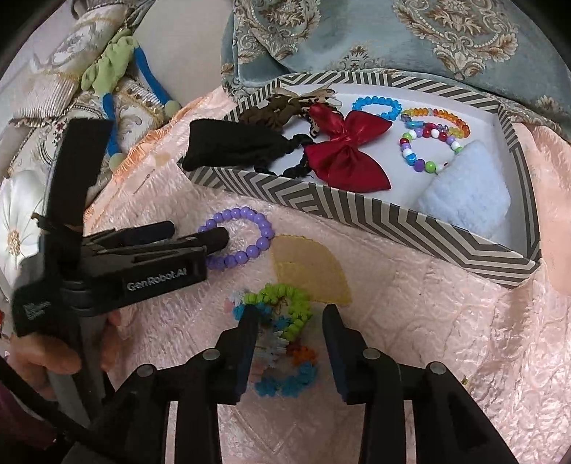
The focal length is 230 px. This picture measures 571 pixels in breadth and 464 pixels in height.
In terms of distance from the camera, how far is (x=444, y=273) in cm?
10.9

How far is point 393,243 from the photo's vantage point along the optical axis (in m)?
0.133

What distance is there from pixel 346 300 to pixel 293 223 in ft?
0.235

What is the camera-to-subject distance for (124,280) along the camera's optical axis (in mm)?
86

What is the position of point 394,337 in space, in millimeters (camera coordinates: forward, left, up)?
(99, -58, -54)

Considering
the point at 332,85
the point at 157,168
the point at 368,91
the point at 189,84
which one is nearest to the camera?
the point at 368,91

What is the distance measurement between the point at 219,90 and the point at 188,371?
559 millimetres

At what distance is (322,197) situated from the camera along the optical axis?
0.137m

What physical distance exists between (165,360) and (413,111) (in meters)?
0.337

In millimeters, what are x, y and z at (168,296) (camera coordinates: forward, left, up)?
(162, 97, -51)

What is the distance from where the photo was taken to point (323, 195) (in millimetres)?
135

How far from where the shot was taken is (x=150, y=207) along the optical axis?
0.249m

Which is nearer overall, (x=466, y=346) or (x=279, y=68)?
(x=466, y=346)

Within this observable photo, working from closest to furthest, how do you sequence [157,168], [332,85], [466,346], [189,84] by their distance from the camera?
1. [466,346]
2. [332,85]
3. [157,168]
4. [189,84]

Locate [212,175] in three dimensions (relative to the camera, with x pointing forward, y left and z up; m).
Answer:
(0.203, 0.069, 0.055)

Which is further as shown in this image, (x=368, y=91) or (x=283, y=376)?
(x=368, y=91)

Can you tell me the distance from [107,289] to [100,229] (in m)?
0.351

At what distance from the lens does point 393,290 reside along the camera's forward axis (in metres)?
0.115

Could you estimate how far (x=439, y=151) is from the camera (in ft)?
0.535

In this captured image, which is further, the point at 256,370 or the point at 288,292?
the point at 288,292

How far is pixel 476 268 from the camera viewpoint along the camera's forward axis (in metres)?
0.096

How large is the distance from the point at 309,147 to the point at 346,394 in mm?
159

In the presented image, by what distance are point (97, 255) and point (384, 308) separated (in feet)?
0.527
